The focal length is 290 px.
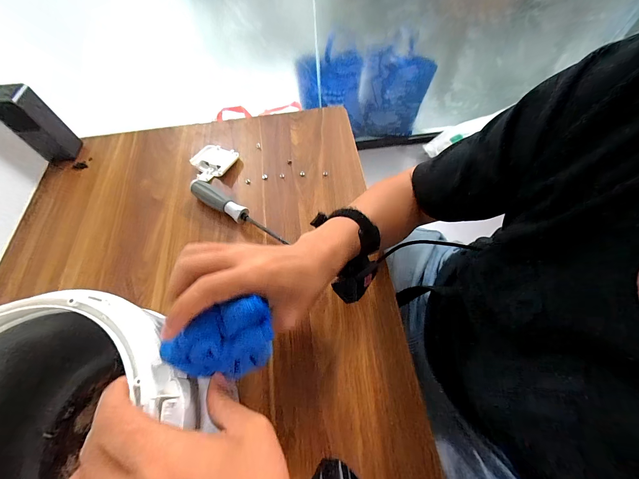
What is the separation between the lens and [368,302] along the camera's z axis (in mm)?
390

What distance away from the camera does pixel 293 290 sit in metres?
0.228

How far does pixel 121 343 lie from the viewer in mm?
190

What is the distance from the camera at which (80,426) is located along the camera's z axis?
0.264 m

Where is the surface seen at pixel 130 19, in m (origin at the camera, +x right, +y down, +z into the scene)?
(-0.822, -0.954, 1.240)

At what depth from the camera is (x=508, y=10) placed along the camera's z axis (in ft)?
3.577

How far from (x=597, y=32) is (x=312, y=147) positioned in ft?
5.035

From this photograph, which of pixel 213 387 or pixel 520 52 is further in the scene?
pixel 520 52

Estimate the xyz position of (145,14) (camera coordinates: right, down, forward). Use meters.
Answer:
(-0.764, -0.991, 1.256)

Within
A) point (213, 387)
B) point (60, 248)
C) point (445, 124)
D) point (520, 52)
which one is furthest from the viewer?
point (445, 124)

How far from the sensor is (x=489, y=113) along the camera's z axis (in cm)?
142.5

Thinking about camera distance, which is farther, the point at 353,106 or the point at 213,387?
the point at 353,106

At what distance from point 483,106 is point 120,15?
167.1 cm

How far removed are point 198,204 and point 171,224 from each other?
0.176 feet

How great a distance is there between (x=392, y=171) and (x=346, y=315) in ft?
4.634

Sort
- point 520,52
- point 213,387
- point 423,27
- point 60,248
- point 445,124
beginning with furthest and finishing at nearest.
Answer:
point 445,124, point 520,52, point 423,27, point 60,248, point 213,387

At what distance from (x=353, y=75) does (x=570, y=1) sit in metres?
0.856

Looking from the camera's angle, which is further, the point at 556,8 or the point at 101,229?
the point at 556,8

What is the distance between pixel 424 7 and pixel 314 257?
1.191 meters

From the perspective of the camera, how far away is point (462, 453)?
1.349ft

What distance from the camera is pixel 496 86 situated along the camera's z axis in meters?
1.327

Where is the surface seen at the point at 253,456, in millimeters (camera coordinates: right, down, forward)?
(-36, 117, 155)

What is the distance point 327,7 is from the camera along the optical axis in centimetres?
104.1
